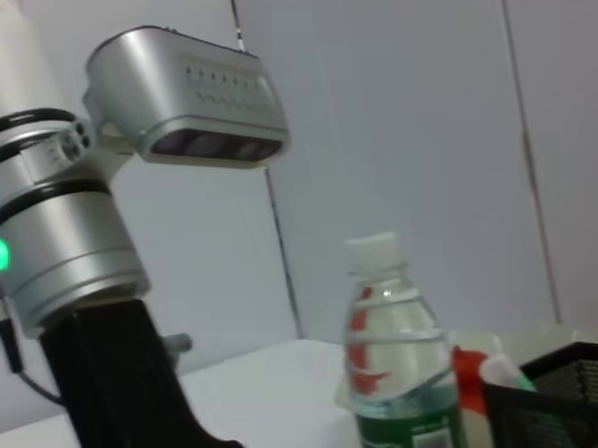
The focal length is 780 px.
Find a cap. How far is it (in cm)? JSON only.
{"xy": [374, 255], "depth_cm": 42.5}
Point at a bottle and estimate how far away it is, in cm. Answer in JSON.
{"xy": [397, 349], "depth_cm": 42.0}
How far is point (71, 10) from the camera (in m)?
0.893
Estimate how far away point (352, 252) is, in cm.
43.2
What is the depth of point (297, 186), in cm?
94.7
